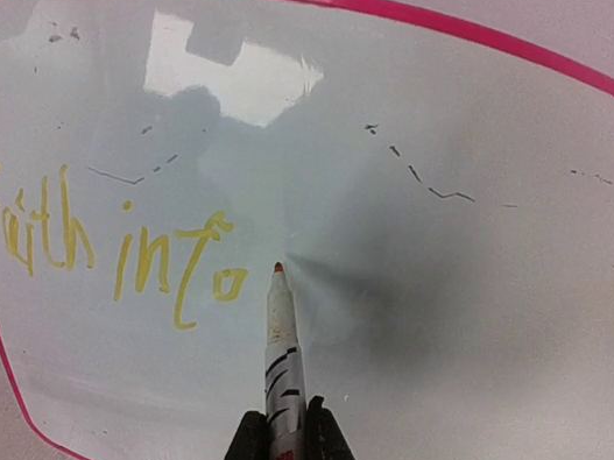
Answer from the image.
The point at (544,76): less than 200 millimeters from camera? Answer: Yes
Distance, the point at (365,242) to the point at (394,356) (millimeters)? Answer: ~53 millimeters
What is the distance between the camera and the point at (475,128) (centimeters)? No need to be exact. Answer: ~12 centimeters
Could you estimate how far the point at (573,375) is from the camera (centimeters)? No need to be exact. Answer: ~15 centimeters
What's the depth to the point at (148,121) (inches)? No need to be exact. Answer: ~5 inches
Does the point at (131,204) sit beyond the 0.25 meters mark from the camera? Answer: No
